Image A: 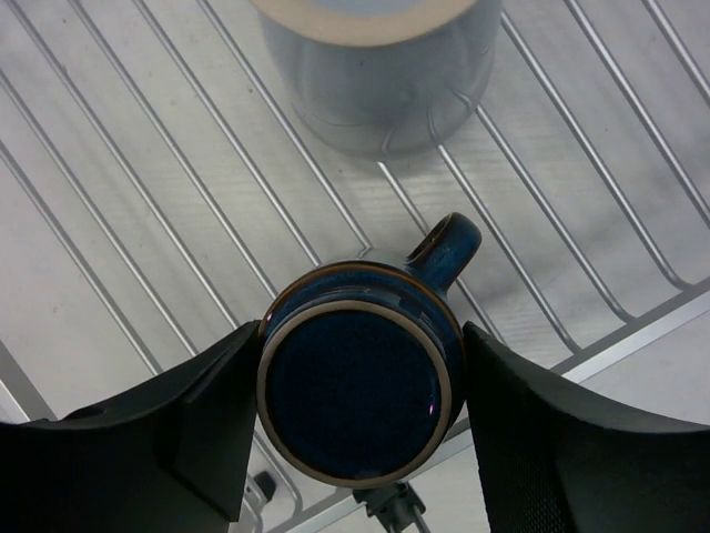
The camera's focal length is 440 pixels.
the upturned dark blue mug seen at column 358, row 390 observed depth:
11.5 cm
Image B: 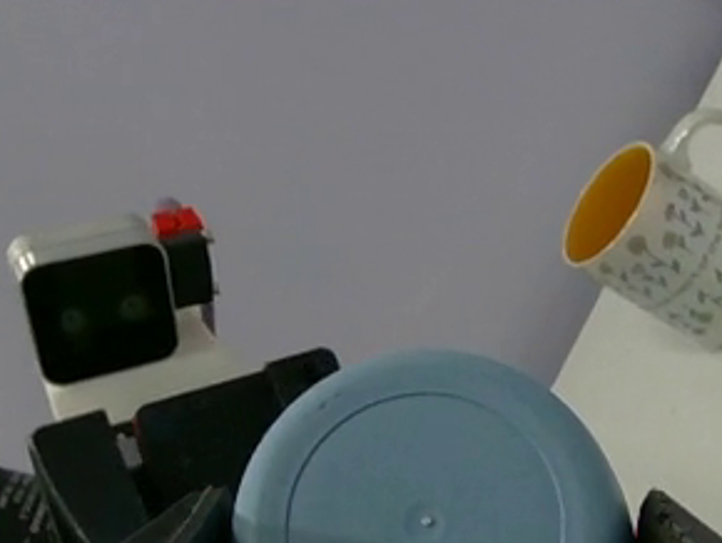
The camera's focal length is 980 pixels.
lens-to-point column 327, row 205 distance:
79.3 cm
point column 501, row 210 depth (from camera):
82.6 cm
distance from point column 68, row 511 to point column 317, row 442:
14.0 cm
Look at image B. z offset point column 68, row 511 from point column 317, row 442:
11.7 cm
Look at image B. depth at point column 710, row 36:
86.1 cm
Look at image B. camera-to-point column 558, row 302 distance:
84.1 cm
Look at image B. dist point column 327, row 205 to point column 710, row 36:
37.3 cm
